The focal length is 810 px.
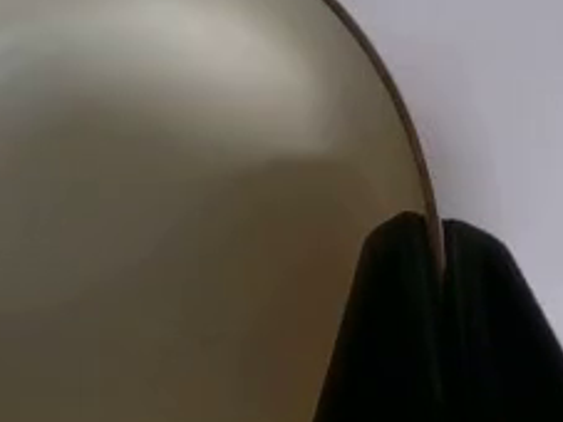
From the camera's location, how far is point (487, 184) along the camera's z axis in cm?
17.7

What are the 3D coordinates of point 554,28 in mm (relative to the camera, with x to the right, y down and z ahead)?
(60, -40, 174)

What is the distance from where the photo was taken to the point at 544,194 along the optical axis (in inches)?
6.92

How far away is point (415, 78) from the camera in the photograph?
179 millimetres

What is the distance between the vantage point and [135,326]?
174mm

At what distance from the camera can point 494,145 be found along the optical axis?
0.18 meters

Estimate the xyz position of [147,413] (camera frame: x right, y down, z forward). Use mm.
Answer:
(-28, 43, 173)

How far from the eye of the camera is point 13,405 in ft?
0.58

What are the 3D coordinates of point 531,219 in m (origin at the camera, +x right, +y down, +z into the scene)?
(0.056, 0.002, 0.176)

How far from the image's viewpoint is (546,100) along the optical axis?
17.5cm

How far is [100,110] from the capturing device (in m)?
0.18

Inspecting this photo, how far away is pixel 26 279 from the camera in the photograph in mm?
178
